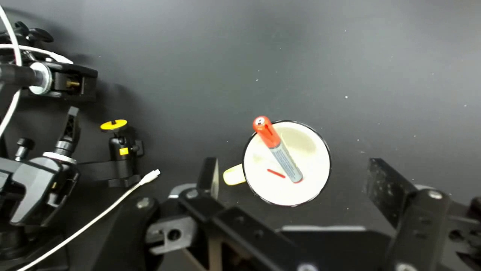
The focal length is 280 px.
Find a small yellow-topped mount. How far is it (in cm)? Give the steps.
Location: (112, 126)
Endpoints: (100, 127), (127, 124)
Size in pixels = √((127 − 100)² + (127 − 124)²) = 27 px
Real size ≈ 3.5 cm
Distance from the camera = focal length × real size ÷ size in pixels = 280 × 3.5 ÷ 27 = 36.3 cm
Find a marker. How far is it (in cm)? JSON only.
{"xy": [289, 166], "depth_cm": 27.6}
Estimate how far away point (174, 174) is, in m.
0.409
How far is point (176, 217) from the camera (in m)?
0.111
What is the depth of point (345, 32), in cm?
36.2
